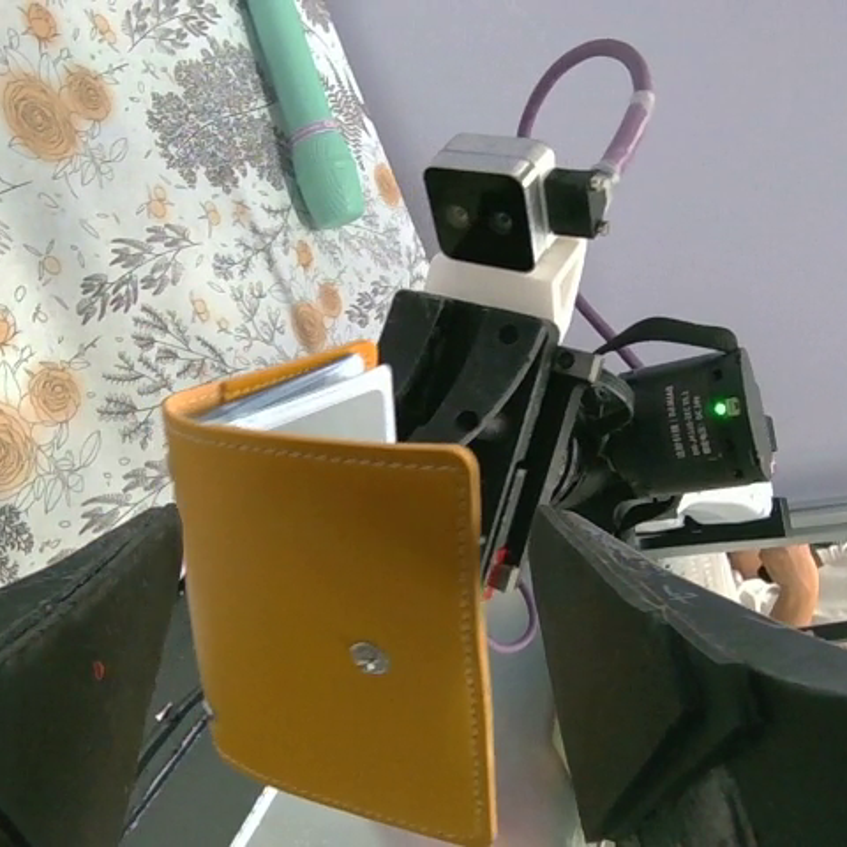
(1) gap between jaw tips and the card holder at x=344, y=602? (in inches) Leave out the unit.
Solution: 0.9
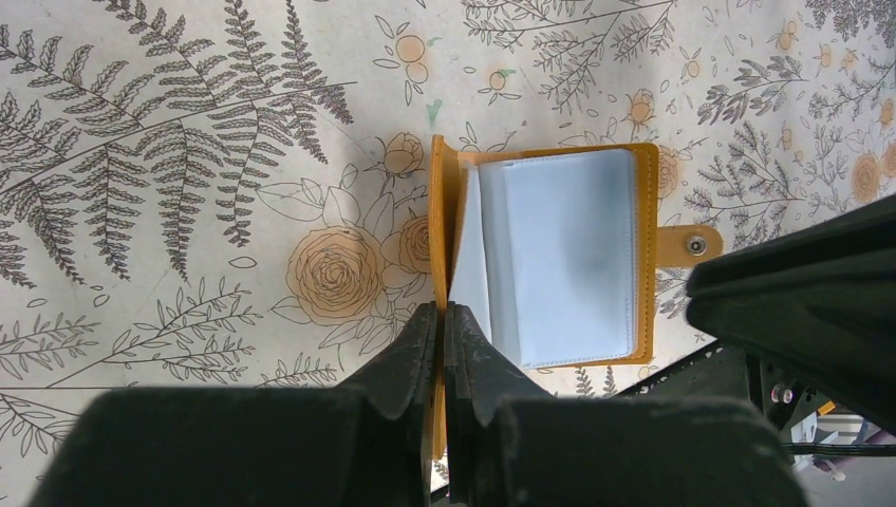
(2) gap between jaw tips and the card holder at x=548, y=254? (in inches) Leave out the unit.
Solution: 2.7
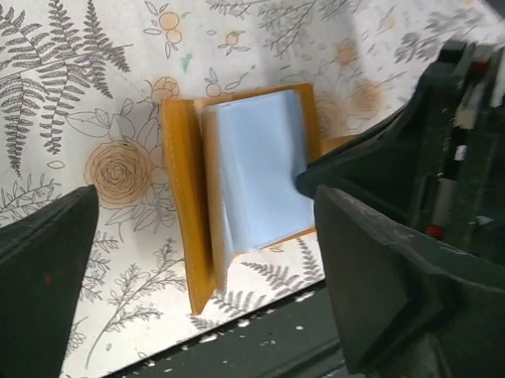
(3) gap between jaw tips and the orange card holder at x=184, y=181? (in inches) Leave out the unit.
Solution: 3.8
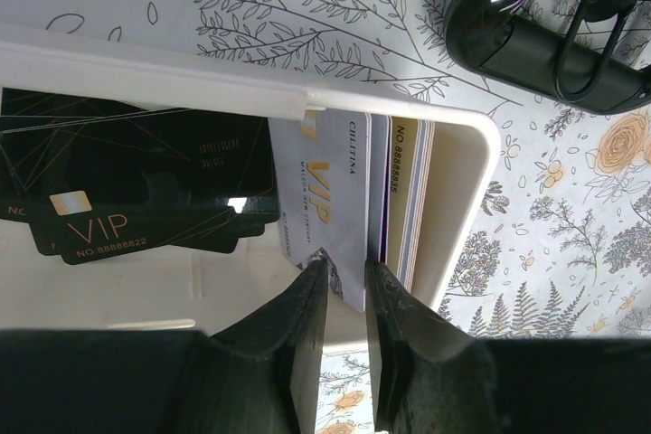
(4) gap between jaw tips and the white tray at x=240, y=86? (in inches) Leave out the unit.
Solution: 3.2
